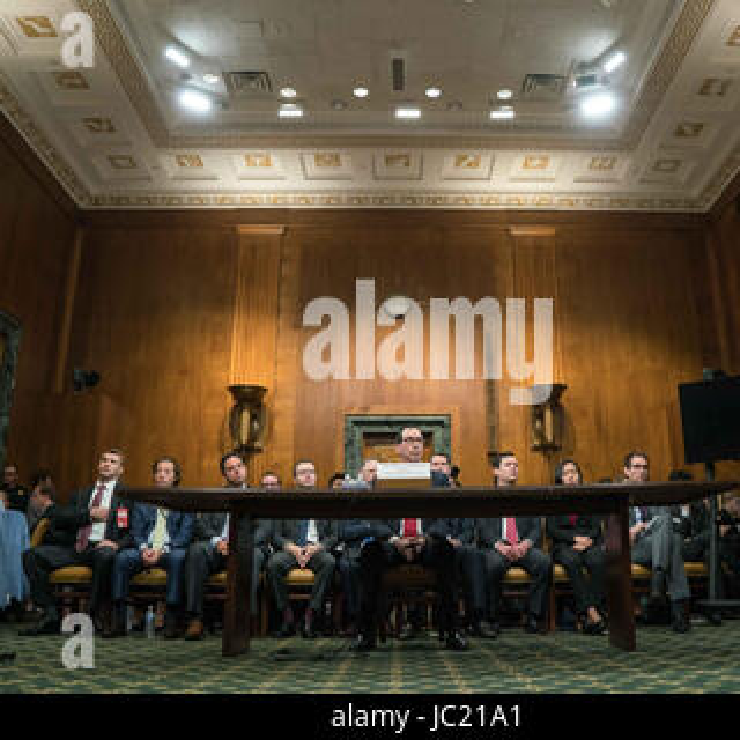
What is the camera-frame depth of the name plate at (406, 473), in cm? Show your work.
Edges: (375, 474), (431, 474)
True size parallel to the image plane ≈ 26.0 cm
Size in the image = 431 − 375 = 56 px
Focal length ≈ 740 px
Distance from the camera = focal length × true size / size in the image = 740 × 26.0 / 56 = 343.6 cm
